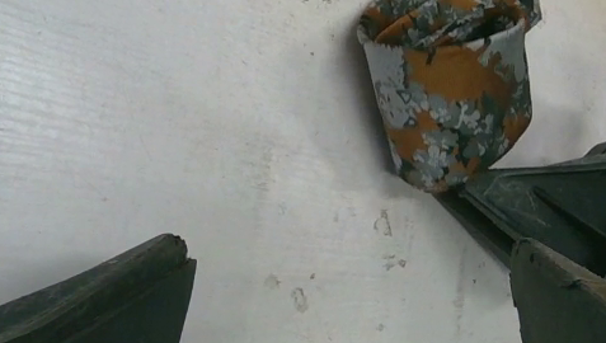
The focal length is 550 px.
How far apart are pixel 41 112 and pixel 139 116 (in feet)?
0.106

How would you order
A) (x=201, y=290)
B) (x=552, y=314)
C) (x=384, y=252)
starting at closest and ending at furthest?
(x=552, y=314) → (x=201, y=290) → (x=384, y=252)

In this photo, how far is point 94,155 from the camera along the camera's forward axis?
0.669ft

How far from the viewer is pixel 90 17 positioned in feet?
0.672

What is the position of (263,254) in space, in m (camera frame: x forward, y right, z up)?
(0.239, -0.016, -0.036)

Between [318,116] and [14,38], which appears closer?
[14,38]

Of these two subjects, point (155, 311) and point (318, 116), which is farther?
point (318, 116)

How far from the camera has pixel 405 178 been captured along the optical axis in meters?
0.261

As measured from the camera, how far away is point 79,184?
201mm

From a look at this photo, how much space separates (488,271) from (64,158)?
239 millimetres

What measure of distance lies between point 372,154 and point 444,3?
3.13 inches

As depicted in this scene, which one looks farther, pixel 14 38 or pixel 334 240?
pixel 334 240

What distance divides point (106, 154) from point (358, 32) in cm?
12.5

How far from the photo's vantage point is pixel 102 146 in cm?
20.5

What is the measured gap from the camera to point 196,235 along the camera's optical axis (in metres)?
0.223

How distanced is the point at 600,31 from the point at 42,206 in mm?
406

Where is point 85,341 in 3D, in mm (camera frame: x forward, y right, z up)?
(99, -37, -29)

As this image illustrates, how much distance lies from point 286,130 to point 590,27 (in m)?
0.289

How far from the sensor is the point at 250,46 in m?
0.240

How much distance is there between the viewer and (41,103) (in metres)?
0.195

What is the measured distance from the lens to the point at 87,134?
0.203 m

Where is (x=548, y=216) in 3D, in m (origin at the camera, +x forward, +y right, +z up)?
(0.256, 0.120, -0.022)

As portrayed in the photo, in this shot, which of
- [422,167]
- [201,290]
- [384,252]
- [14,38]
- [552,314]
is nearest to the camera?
[552,314]
